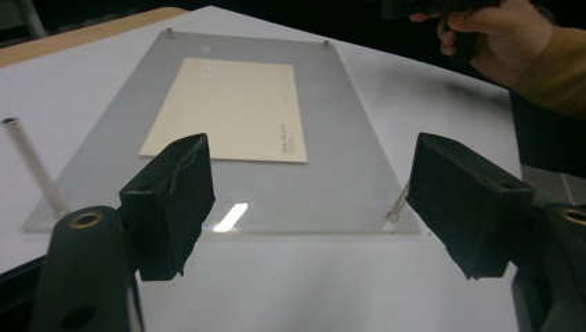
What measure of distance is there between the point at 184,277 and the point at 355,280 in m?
0.102

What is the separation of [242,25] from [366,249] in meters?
0.420

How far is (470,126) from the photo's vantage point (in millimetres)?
334

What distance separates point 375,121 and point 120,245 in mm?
292

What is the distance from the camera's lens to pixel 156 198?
0.230ft

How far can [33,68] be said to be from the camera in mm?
312

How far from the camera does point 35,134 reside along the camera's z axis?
241mm

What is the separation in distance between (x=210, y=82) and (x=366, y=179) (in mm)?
203

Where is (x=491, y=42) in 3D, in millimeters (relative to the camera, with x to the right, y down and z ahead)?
(211, -132, 317)

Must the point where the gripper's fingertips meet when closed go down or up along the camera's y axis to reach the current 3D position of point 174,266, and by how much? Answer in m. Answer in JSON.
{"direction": "down", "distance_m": 0.031}

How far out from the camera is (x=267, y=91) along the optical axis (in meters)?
0.334

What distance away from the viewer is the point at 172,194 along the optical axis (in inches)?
3.00

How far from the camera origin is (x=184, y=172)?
0.084 meters

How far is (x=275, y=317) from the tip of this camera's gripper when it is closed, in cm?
10.3

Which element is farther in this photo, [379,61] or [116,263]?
[379,61]

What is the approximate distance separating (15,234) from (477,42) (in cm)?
45.0

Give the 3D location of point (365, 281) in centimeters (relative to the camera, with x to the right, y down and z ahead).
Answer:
(4.5, 7.1, 18.4)

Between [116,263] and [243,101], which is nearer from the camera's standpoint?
[116,263]

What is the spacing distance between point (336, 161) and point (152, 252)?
0.203 m

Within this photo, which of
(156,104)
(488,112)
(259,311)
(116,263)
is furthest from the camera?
(488,112)

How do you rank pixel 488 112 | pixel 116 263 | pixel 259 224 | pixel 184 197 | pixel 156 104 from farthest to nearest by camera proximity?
pixel 488 112 > pixel 156 104 > pixel 259 224 > pixel 184 197 > pixel 116 263

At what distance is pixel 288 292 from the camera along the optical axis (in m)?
0.173

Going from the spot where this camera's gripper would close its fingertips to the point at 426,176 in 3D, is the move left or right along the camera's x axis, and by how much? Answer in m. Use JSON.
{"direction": "right", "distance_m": 0.039}

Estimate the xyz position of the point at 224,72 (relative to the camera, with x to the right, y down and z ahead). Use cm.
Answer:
(-8.2, -11.1, 35.6)

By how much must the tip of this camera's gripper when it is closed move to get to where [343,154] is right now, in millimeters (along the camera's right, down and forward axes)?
(41, -6, 163)

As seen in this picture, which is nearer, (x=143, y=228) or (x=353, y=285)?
(x=143, y=228)

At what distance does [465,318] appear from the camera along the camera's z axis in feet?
0.568
